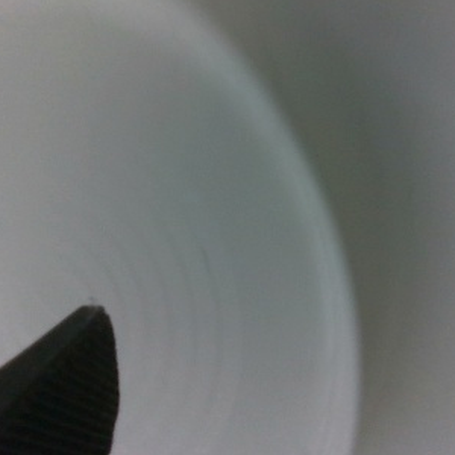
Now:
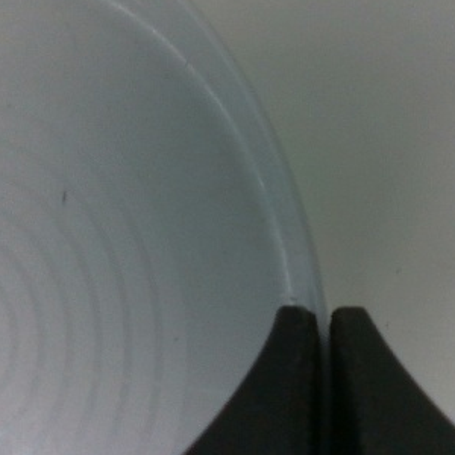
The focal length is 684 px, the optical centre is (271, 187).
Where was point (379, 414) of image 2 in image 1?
on the gripper
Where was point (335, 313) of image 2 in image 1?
on the gripper
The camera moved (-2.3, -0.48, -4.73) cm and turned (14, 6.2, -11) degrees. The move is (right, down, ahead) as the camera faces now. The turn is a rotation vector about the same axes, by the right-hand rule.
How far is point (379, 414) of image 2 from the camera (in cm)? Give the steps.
Same point in image 1: it moves with the camera, so can't triangulate
Estimated depth ≈ 8.3 cm
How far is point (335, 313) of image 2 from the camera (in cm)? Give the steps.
Same point in image 1: it moves with the camera, so can't triangulate
Estimated depth ≈ 11.6 cm
